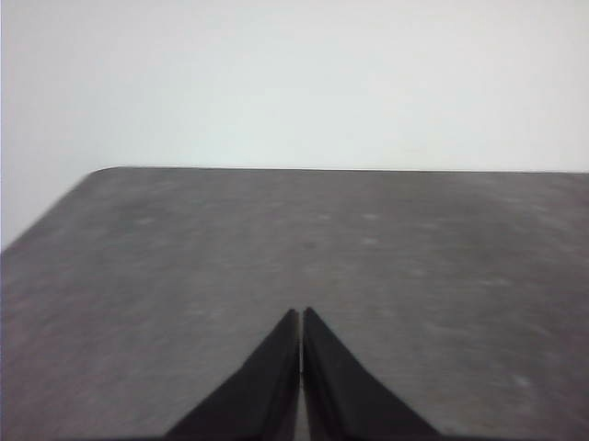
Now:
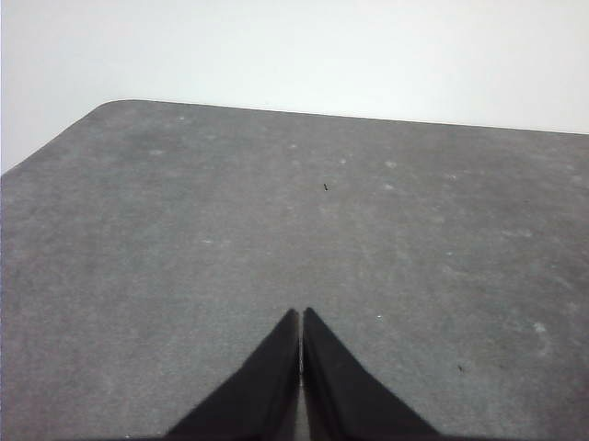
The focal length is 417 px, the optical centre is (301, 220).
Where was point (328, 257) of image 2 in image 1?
hidden
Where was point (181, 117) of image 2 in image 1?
[167, 181]
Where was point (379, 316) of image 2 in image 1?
hidden
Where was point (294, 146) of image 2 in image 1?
[277, 204]
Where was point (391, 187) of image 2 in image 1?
[371, 241]
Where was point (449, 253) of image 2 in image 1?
[430, 307]
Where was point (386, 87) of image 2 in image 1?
[362, 141]
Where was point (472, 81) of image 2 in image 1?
[441, 130]
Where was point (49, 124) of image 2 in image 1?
[37, 195]
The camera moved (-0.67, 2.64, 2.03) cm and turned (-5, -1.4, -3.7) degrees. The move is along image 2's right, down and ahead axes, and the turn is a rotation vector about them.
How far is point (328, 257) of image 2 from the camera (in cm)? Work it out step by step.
Same point in image 1: hidden, so can't triangulate
Depth ≈ 36.5 cm
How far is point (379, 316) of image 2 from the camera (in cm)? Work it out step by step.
Same point in image 1: hidden, so can't triangulate
Depth ≈ 30.7 cm
